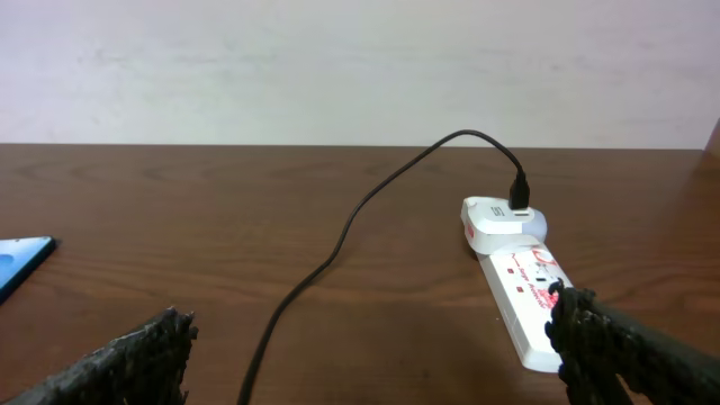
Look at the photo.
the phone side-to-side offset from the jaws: Left: 13.3 in
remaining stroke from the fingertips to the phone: 9.3 in
